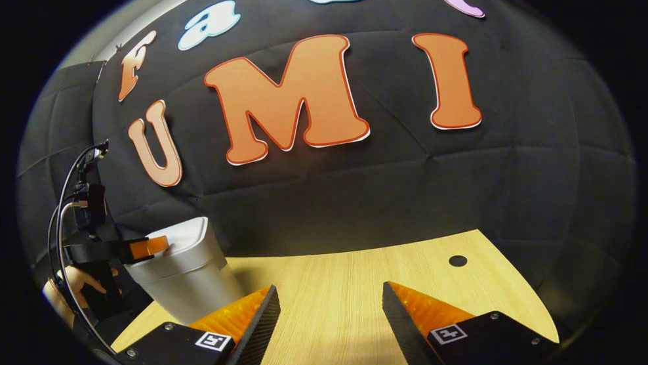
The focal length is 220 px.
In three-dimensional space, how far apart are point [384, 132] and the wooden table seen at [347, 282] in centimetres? ~45.0 cm
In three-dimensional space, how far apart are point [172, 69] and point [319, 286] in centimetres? ~81.1 cm
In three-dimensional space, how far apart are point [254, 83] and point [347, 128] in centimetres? ~24.1 cm
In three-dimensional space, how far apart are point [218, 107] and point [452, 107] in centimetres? ~57.0 cm
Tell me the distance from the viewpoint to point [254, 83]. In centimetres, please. ~40.6 cm
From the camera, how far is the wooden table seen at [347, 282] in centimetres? ~51.0 cm
